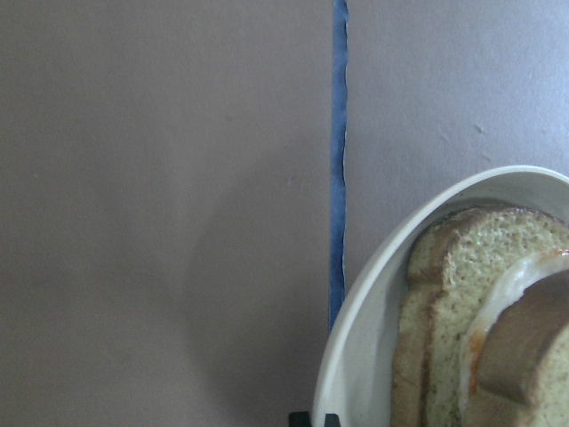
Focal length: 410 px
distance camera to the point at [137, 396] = 18 cm
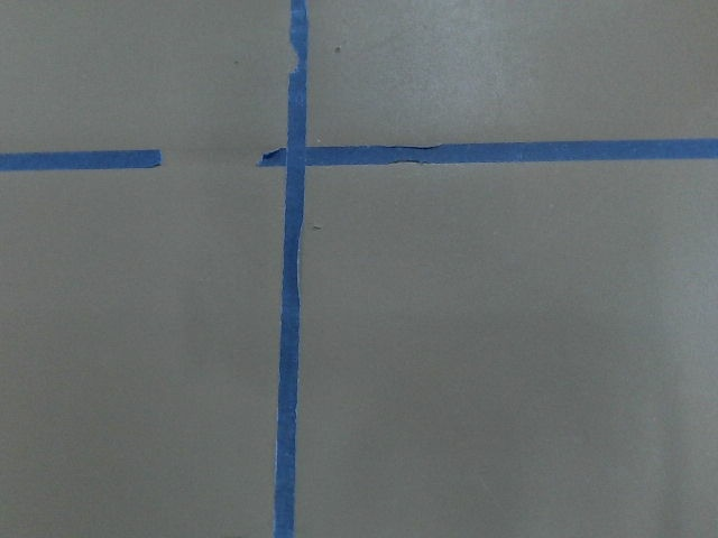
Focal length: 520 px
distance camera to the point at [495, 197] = 26 cm
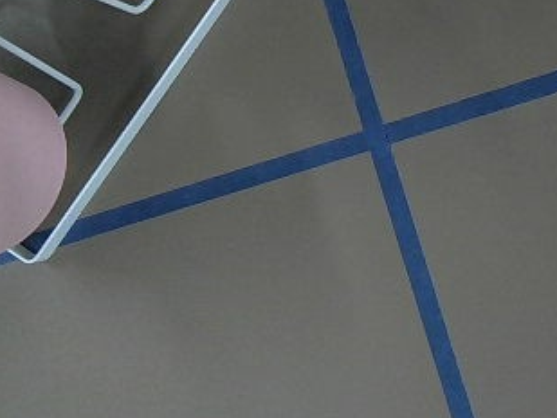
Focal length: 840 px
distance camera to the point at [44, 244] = 42 cm
